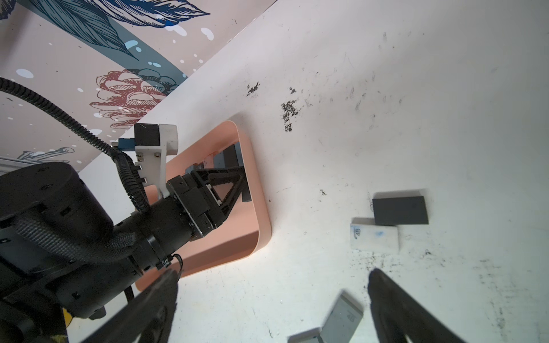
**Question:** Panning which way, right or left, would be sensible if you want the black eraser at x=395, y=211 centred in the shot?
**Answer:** right

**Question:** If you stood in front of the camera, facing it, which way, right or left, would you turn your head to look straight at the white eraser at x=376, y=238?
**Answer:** left

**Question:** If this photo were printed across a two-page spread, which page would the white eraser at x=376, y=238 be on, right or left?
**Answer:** right

